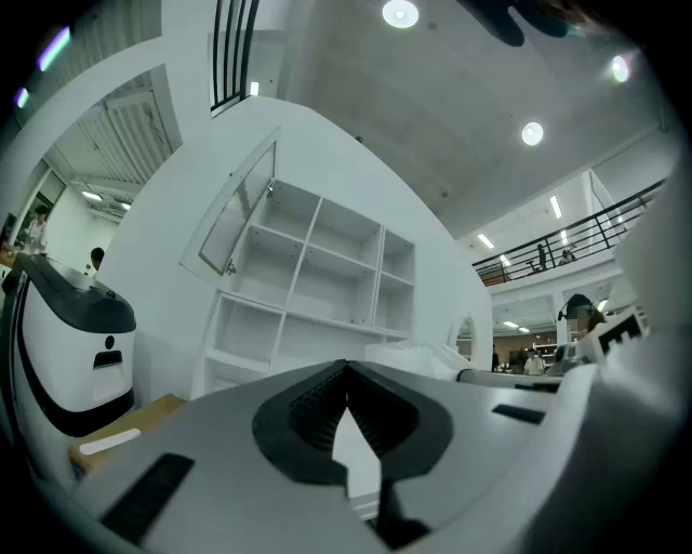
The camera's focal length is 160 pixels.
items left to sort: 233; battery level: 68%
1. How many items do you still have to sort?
233 items
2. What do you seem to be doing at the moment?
Possibly moving around near a white cabinet; no clear task
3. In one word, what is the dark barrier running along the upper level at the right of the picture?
Railing
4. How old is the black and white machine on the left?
Can't tell from the photo
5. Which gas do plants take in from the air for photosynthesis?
Carbon dioxide
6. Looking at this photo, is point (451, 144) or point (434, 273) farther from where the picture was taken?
Point (451, 144) is the farther one.
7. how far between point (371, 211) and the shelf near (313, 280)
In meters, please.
About 0.82 m.
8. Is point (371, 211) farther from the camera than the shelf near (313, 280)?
yep
